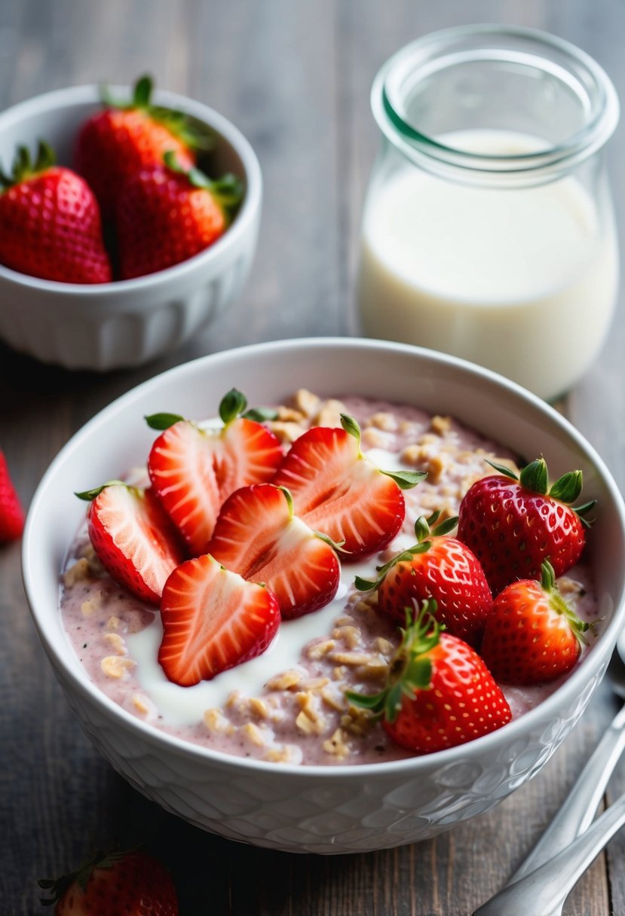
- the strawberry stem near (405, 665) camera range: 41 centimetres
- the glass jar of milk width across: 8 centimetres
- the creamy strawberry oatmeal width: 11 centimetres
